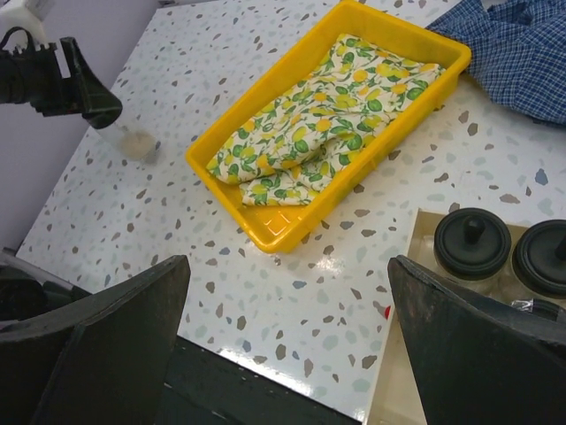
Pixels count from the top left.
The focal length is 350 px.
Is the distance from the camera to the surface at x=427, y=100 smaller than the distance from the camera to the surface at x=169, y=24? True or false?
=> true
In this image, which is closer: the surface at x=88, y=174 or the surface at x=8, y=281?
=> surface at x=8, y=281
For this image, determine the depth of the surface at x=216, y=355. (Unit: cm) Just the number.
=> 47.2
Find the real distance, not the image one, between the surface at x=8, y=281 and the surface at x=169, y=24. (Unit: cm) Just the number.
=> 68.7
